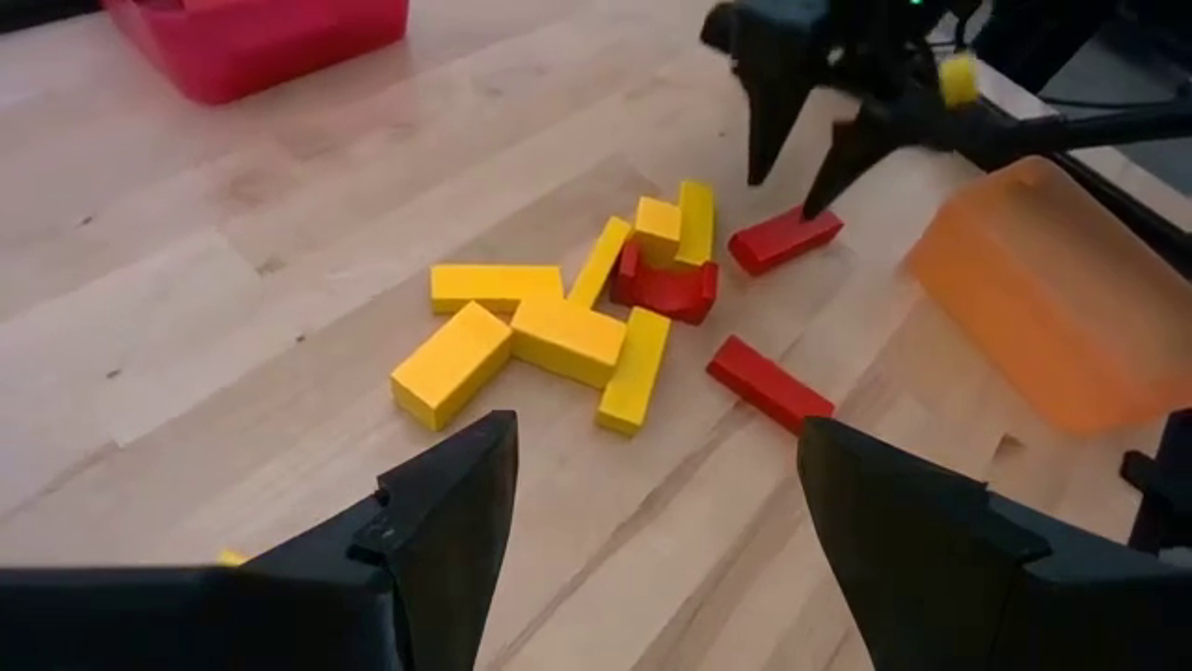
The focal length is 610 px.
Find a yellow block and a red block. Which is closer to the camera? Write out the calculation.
Yellow block: pixel (460, 356), depth ≈ 30.7 cm
Red block: pixel (764, 245), depth ≈ 41.4 cm
Comparison: 30.7 < 41.4
Closer to the camera: yellow block
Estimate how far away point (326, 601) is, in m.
0.048
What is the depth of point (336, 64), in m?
0.433
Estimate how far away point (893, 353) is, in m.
0.409
